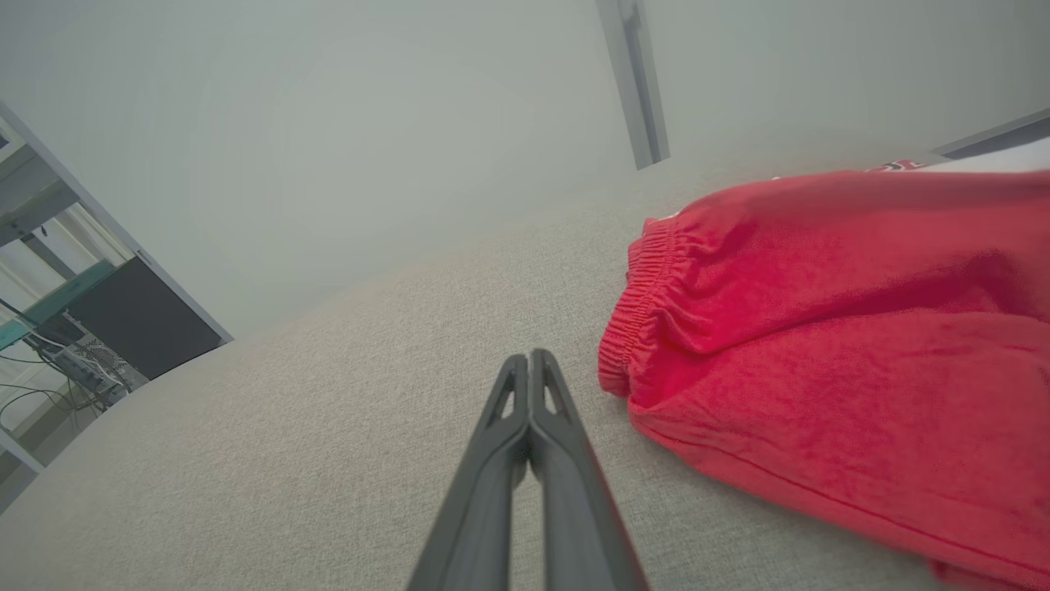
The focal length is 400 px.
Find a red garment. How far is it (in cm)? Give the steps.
Position in the image: (828, 354)
Edges: (824, 174), (824, 519)
Span in pixels = 519 − 174 = 345 px
Actual span ≈ 13.1 cm
Depth = focal length × actual span ÷ span in pixels = 400 × 13.1 ÷ 345 = 15.2 cm
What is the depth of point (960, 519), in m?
0.115
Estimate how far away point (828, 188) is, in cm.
16.2
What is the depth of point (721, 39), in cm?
63.7
